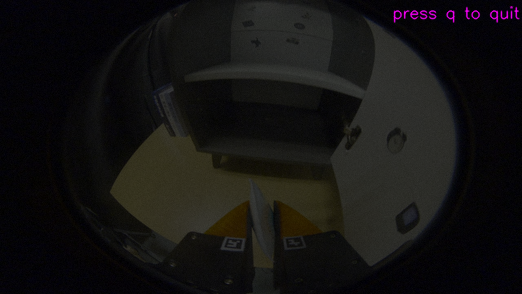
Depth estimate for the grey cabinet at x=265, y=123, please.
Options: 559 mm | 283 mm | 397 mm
397 mm
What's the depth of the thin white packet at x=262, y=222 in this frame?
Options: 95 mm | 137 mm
95 mm
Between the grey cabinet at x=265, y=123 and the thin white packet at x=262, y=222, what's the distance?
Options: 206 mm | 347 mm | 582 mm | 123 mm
347 mm
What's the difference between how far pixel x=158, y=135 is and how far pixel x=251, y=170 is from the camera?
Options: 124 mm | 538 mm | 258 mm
124 mm
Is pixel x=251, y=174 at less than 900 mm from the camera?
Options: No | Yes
Yes
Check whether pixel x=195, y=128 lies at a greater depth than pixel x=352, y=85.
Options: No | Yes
Yes
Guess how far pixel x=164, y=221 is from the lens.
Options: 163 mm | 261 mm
261 mm
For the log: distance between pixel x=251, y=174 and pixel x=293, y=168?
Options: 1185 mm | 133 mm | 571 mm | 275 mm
133 mm
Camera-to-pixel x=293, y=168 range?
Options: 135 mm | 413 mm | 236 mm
413 mm
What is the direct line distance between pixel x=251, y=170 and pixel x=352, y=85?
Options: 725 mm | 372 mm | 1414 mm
372 mm
